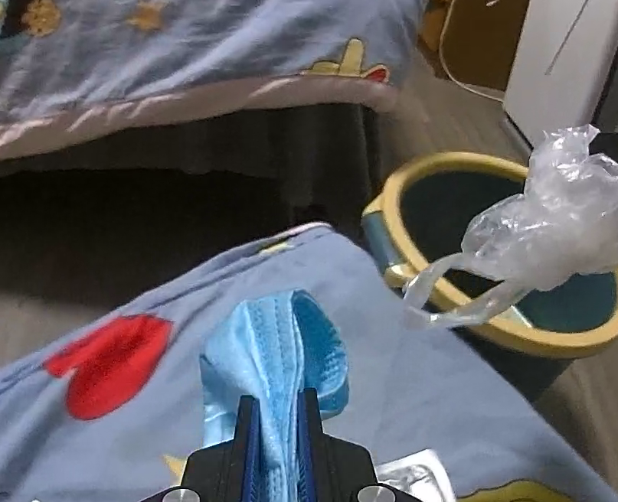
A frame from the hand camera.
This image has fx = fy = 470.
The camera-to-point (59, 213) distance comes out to 75 centimetres.
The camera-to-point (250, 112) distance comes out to 55 centimetres.
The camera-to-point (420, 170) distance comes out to 46 centimetres.
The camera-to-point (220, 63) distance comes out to 44 centimetres.
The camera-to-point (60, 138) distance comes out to 50 centimetres.
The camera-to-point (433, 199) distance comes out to 49 centimetres.
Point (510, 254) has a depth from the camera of 18 centimetres.
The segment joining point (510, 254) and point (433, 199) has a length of 32 centimetres.
